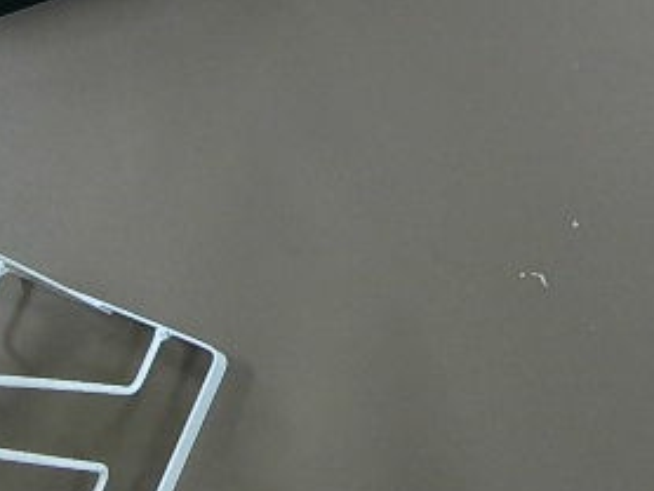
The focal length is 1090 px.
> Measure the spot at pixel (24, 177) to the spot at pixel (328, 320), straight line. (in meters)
about 0.150 meters
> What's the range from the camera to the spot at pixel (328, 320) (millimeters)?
about 437 millimeters
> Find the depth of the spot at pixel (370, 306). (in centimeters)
about 43.5 centimeters
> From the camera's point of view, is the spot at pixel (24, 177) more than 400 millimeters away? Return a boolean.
true
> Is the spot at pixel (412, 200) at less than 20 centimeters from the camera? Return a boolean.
false
